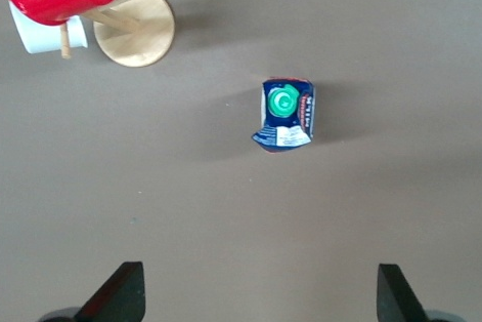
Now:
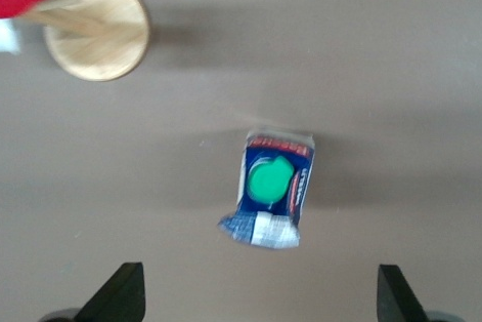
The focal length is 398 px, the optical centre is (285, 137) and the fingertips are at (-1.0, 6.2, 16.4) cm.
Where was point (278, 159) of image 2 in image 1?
[287, 86]
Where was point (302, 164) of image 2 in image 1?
[305, 88]
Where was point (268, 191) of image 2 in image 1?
[283, 107]
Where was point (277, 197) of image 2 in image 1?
[291, 111]
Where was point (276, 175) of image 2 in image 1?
[287, 96]
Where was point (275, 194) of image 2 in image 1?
[289, 109]
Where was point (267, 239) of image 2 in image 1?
[288, 141]
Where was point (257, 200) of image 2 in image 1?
[276, 115]
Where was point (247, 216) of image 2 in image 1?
[271, 129]
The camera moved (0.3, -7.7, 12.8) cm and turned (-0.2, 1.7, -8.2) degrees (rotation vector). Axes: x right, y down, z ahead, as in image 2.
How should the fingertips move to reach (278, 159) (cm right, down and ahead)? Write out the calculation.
Same point in image 1: (287, 86)
Lens distortion: small
Corrected for the turn = (287, 86) rotated by (0.2, -1.7, 8.2) degrees = (283, 85)
Parallax in y = 85 - 159 = -74 px
Pixels from centre = 85 - 137 = -52 px
Depth = (focal length × move down - pixels from centre × move ahead) / parallax = (398 × (-7.7) - (-52) × 12.8) / (-74) = (-3064.6 - (-665.6)) / (-74) = -2399 / (-74) = 32.4 cm
Right of the camera = (x - centre x) × depth / focal length = (278 - 285) × 32.4 / 398 = -0.6 cm
Down from the camera = (y - centre y) × depth / focal length = (159 - 137) × 32.4 / 398 = 1.8 cm
From the fingertips = (right, down, depth) - fingertips = (-0.6, 1.8, 32.4) - (-1.0, 6.2, 16.4) = (0.4, -4.4, 16.0) cm
Between the fingers? no
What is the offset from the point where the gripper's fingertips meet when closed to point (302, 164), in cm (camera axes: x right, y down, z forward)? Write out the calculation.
Same point in image 1: (305, 88)
Lens distortion: small
Corrected for the turn = (305, 88) rotated by (0.2, -1.7, 8.2) degrees = (300, 89)
Parallax in y = 89 - 164 = -75 px
Pixels from centre = 89 - 137 = -48 px
Depth = (focal length × move down - pixels from centre × move ahead) / parallax = (398 × (-7.7) - (-48) × 12.8) / (-75) = (-3064.6 - (-614.4)) / (-75) = -2450.2 / (-75) = 32.7 cm
Right of the camera = (x - centre x) × depth / focal length = (302 - 285) × 32.7 / 398 = 1.4 cm
Down from the camera = (y - centre y) × depth / focal length = (164 - 137) × 32.7 / 398 = 2.2 cm
From the fingertips = (right, down, depth) - fingertips = (1.4, 2.2, 32.7) - (-1.0, 6.2, 16.4) = (2.4, -4.0, 16.3) cm
Between the fingers? no
